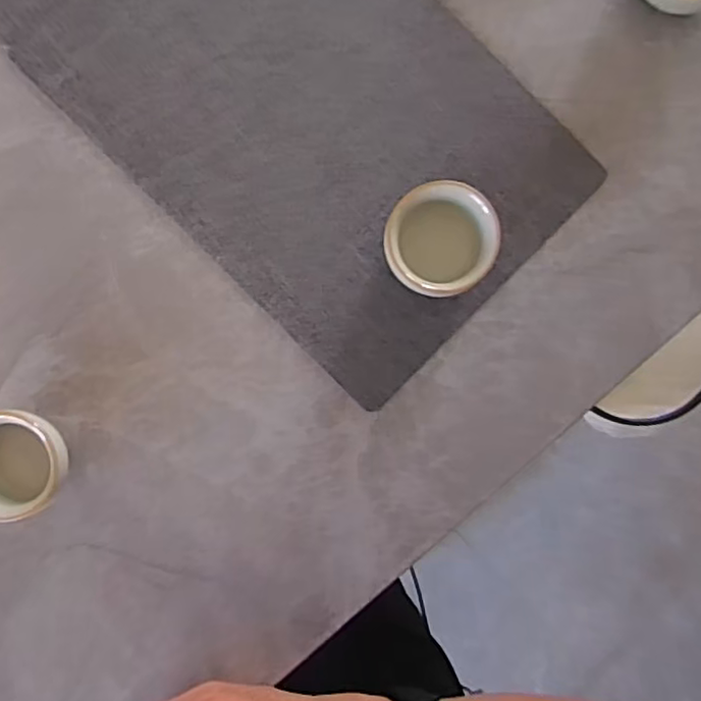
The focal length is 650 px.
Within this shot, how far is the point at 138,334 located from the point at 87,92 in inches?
5.68

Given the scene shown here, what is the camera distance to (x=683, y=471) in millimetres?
1194

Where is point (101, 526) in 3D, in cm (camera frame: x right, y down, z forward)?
(-15.0, 10.6, 37.8)

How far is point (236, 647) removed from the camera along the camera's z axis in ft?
1.246

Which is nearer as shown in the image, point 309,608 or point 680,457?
point 309,608

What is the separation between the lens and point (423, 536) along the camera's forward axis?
0.384m

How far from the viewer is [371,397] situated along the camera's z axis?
384mm

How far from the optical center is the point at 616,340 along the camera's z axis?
39.5 cm

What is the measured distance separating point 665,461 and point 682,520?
0.381 feet

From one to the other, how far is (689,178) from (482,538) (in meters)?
0.912

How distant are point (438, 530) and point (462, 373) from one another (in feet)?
0.312

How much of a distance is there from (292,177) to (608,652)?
112.8 cm

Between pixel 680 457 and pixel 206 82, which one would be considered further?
pixel 680 457

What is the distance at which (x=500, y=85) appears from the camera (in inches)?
15.27

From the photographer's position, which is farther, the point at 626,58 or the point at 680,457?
the point at 680,457

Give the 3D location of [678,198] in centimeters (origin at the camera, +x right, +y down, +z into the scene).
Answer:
(19.3, -8.9, 39.5)

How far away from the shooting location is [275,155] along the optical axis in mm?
384

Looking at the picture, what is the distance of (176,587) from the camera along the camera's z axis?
0.378m

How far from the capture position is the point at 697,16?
390 millimetres

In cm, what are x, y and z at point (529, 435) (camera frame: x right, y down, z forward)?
(10.7, 5.2, 39.0)

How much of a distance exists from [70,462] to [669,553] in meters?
1.141
